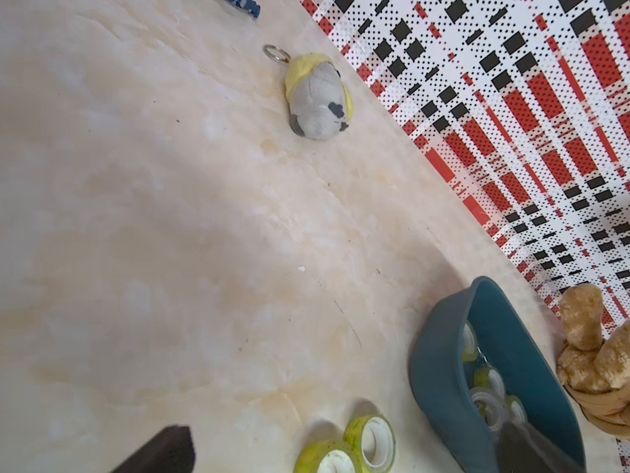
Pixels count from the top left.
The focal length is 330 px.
tool tip to the tape roll near x=327, y=472 along axis	8 cm
in-plane offset from the gripper axis to the tape roll near x=327, y=472	left 1 cm, down 15 cm
